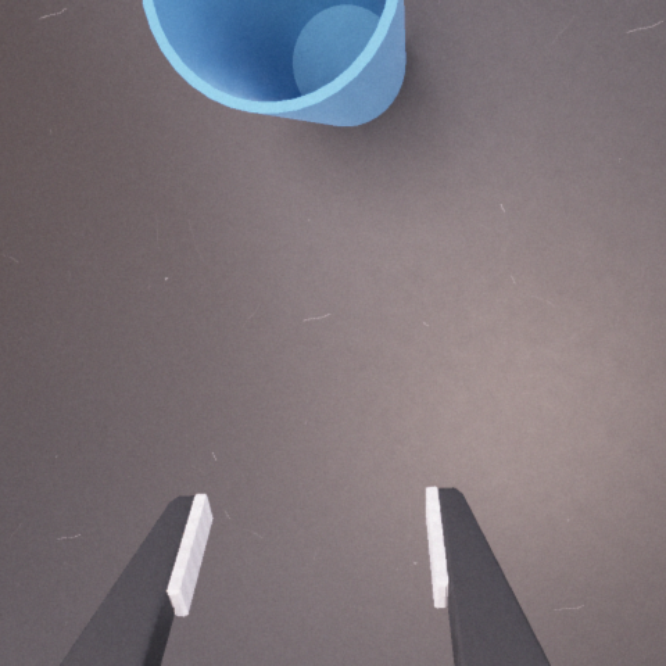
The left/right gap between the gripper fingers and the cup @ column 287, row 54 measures 2.7 centimetres left.
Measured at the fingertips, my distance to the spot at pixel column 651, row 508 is 24.8 centimetres.
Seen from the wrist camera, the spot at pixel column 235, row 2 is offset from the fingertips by 3.9 centimetres left.
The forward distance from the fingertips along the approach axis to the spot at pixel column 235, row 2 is 18.9 centimetres.
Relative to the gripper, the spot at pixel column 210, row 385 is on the left.
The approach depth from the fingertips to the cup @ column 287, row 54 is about 23.0 centimetres.
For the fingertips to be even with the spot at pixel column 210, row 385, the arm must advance 18.7 centimetres.
